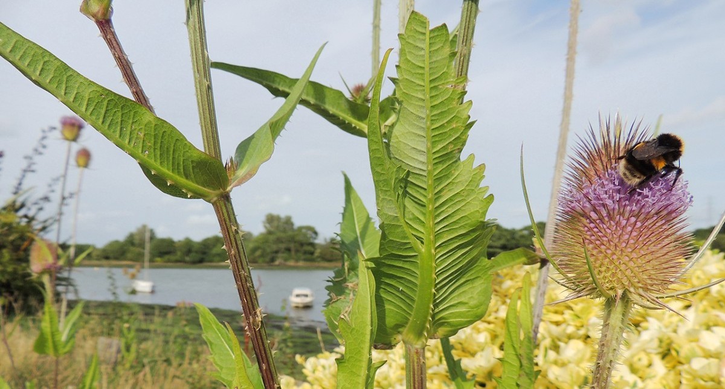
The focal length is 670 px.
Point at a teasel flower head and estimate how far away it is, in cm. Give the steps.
Position in the image: (619, 224)
Endpoints: (600, 123), (635, 303)
Apparent size = √((635 - 600)² + (303 - 123)²) = 183 px
Actual size ≈ 6.5 cm
Depth = focal length · actual size / apparent size = 670 · 6.5 / 183 = 23.8 cm
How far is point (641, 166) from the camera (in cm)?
23.3
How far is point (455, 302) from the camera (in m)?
0.215
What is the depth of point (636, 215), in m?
0.239
